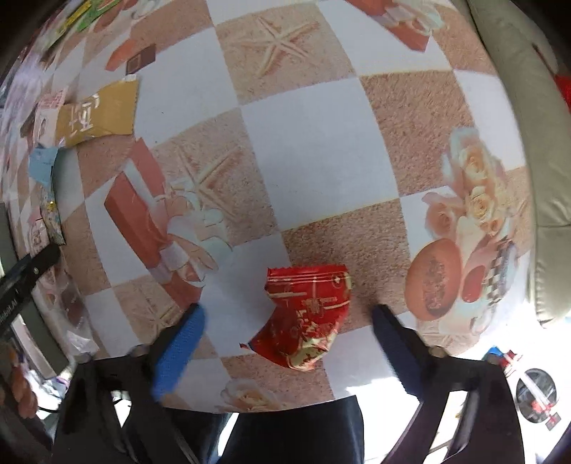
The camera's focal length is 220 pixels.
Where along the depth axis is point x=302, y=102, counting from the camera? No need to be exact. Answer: 10cm
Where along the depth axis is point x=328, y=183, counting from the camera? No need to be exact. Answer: 11cm
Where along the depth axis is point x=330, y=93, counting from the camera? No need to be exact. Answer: 10cm
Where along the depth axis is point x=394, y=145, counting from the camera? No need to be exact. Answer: 10cm
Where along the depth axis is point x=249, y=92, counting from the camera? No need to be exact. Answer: 10cm
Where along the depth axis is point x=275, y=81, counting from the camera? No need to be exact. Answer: 10cm
